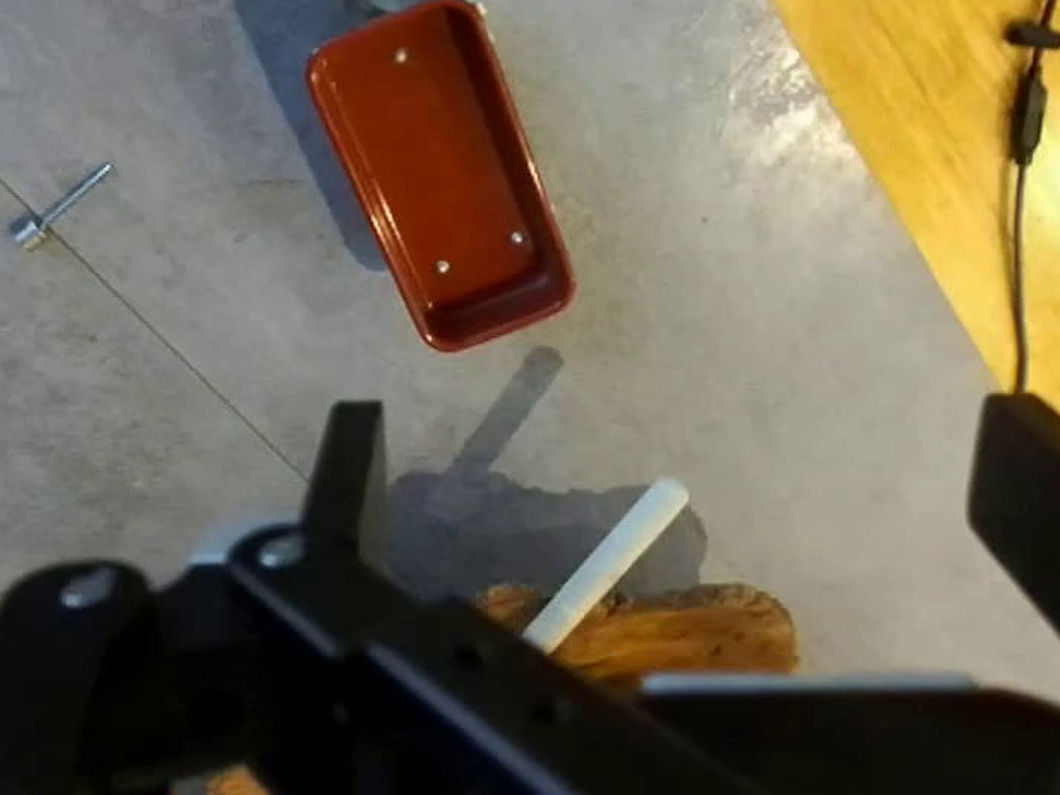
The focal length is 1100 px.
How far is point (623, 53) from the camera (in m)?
0.337
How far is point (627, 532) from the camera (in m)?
0.333
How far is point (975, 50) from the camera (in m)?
1.063
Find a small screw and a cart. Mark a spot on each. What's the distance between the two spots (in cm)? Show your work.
Small screw: at (61, 209), depth ≈ 34.5 cm
Cart: at (442, 166), depth ≈ 33.9 cm
Difference across the image ≈ 12.1 cm
Depth difference = 34.5 − 33.9 = 0.6 cm
Straight-line distance = √(difference across the image² + depth difference²) = √(12.1² + 0.6²) = 12.1 cm
